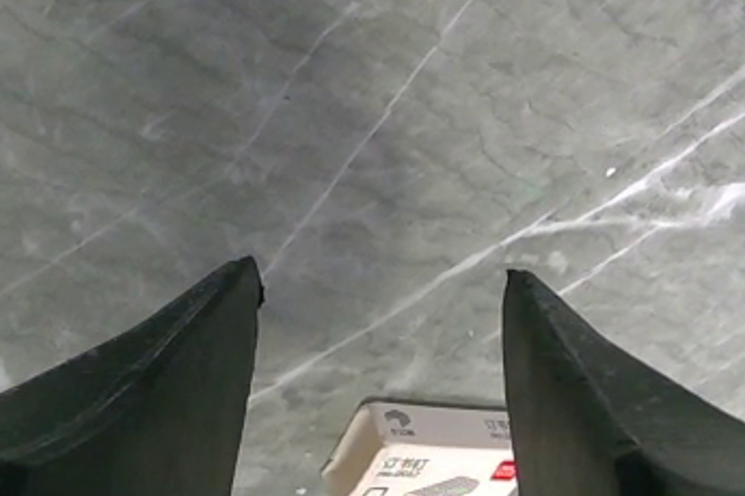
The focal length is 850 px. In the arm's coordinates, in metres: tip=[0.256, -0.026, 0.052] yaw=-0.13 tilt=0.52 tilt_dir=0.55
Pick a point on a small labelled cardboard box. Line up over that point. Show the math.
Small labelled cardboard box: pixel (409, 458)
Spot straight below the gripper: (306, 165)
Error right in the picture ~ 0.018 m
Error up in the picture ~ -0.087 m
Picture right, in the arm's axes = (cos(yaw), sin(yaw)) = (cos(-0.13), sin(-0.13)) = (0.992, -0.130)
Picture up, in the arm's axes = (-sin(yaw), cos(yaw)) = (0.130, 0.992)
Move = error right * picture right + error up * picture up = 0.018 * (0.992, -0.130) + (-0.087) * (0.130, 0.992) = (0.007, -0.089) m
Target = tip + move = (0.256, -0.026) + (0.007, -0.089) = (0.263, -0.115) m
Length of the move = sqrt(0.007**2 + (-0.089)**2) = 0.089 m
Lined up before the move (within 0.02 m)? 0.089 >= 0.02, so no
